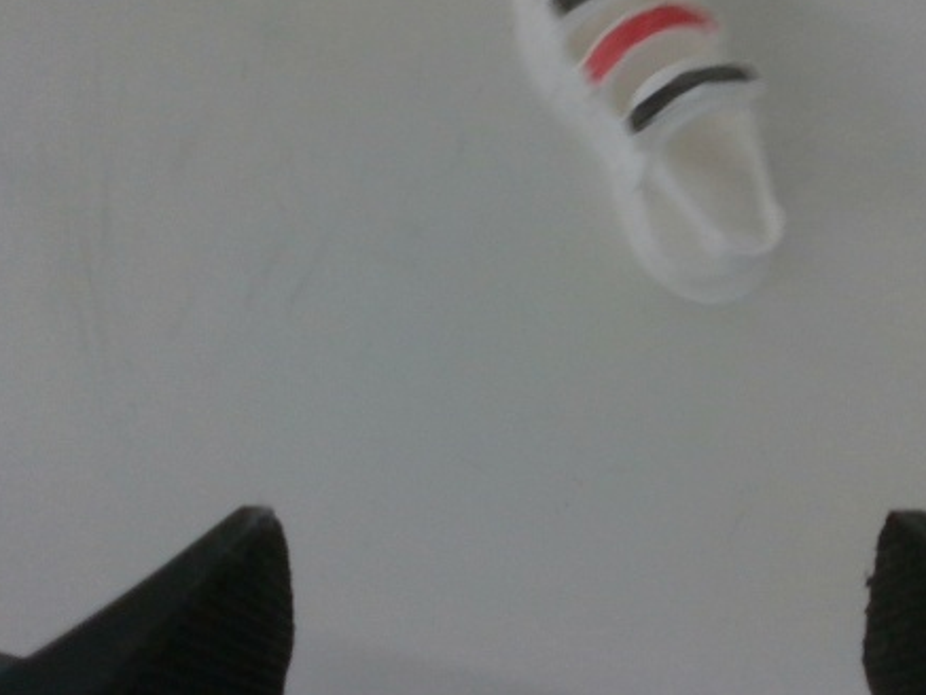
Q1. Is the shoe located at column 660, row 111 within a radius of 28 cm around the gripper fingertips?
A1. Yes.

